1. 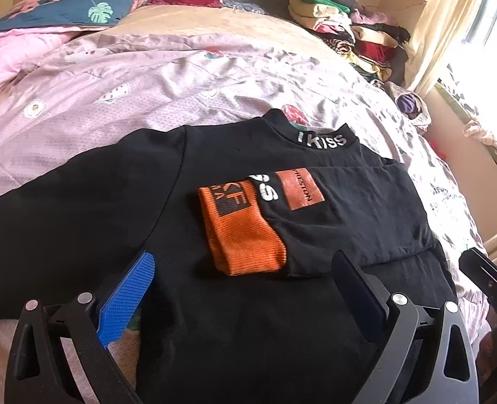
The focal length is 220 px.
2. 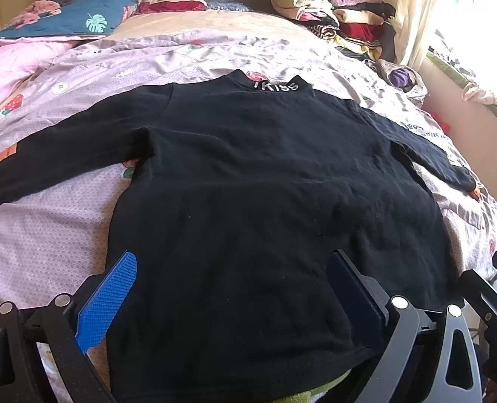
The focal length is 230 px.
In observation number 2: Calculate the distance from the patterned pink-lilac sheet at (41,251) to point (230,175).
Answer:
About 213 millimetres apart.
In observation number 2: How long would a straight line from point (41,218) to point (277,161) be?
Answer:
Looks like 274 millimetres.
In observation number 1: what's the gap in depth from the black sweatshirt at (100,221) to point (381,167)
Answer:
Roughly 161 millimetres farther from the camera.
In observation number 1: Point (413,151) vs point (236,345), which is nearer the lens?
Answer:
That's point (236,345).
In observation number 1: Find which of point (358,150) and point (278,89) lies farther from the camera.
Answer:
My answer is point (278,89).
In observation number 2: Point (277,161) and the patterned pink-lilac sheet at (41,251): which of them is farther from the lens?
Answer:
Farther: point (277,161)
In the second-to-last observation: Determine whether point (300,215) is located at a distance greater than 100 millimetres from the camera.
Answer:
yes
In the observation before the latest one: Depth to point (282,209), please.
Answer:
About 209 millimetres.
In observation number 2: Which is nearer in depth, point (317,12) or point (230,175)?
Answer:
Going with point (230,175).
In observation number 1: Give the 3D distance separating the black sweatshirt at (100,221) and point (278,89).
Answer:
approx 369 millimetres
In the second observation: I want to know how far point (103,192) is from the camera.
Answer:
About 210 millimetres.
